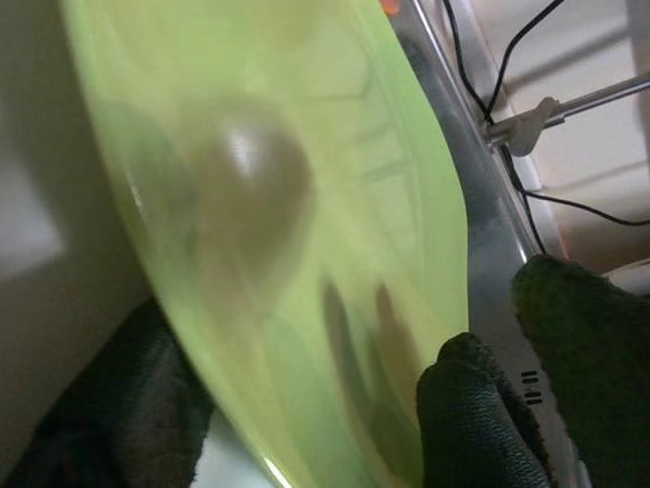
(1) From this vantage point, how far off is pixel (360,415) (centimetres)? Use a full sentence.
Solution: The camera is separated from pixel (360,415) by 12.0 centimetres.
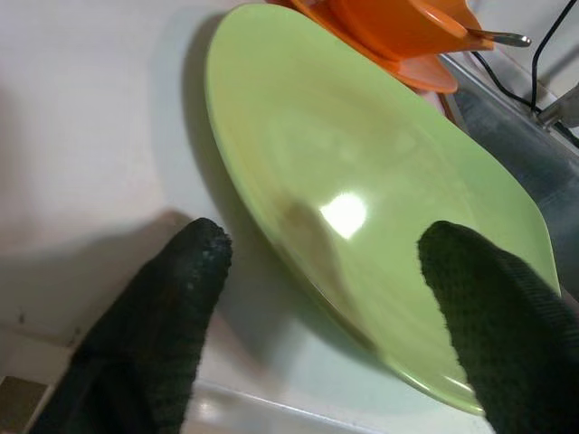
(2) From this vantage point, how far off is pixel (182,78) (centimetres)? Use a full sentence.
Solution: The camera is separated from pixel (182,78) by 15.5 centimetres.
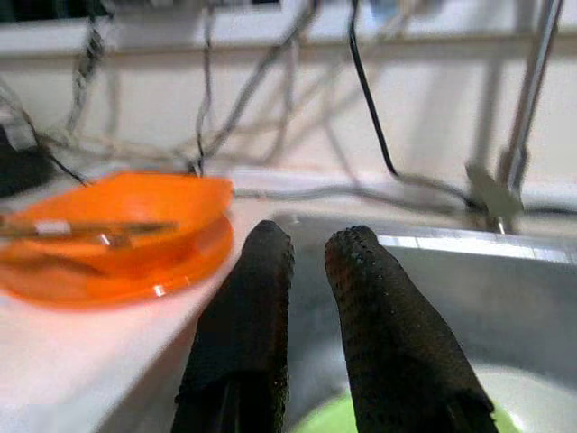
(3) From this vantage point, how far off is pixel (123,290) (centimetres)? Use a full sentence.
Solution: The camera is separated from pixel (123,290) by 31.2 centimetres.
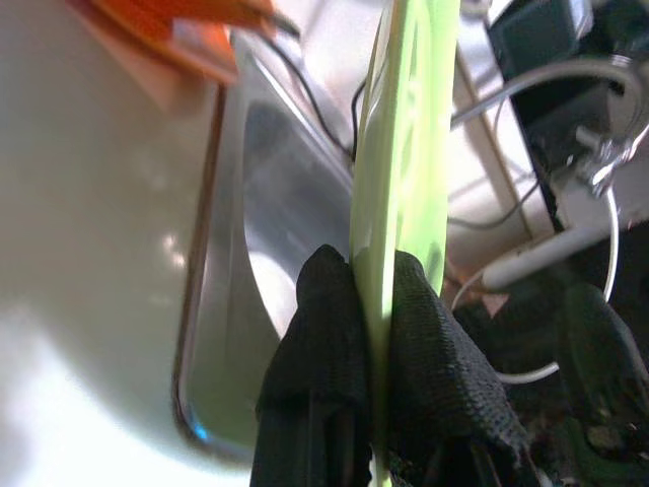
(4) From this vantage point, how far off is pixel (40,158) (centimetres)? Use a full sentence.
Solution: The camera is separated from pixel (40,158) by 13.8 centimetres.
